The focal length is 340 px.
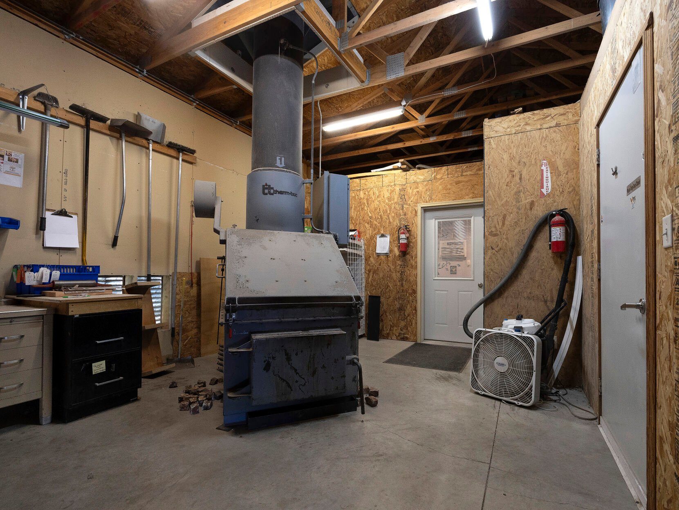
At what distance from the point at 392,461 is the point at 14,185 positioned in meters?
3.45

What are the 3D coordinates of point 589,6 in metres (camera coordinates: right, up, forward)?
(2.62, 2.60, 3.60)

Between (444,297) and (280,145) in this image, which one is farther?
(444,297)

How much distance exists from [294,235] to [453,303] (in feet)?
11.4

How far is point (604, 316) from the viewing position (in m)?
2.29

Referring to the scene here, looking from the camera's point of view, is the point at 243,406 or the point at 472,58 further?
the point at 472,58

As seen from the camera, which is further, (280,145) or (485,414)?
(280,145)

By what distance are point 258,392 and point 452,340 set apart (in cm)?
392

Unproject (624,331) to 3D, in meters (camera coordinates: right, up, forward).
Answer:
(1.55, -0.42, 1.86)

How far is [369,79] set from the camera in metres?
3.80

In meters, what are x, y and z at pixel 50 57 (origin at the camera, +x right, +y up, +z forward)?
(-2.51, 1.72, 2.98)

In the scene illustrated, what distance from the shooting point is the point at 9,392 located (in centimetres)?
216

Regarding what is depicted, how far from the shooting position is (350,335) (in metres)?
2.45

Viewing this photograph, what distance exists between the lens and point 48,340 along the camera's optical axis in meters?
2.38

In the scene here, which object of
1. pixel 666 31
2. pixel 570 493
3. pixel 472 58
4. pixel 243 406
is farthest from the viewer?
pixel 472 58

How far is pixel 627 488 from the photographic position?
5.51 ft

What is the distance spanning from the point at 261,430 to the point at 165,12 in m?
3.67

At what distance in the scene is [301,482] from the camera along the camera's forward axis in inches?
67.8

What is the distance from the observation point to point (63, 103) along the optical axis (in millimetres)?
3059

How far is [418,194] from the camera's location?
5.51 m

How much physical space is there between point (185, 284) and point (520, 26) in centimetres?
485

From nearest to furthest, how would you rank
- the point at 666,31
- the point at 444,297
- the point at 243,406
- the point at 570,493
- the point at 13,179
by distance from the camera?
1. the point at 666,31
2. the point at 570,493
3. the point at 243,406
4. the point at 13,179
5. the point at 444,297

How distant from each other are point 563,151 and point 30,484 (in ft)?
14.9
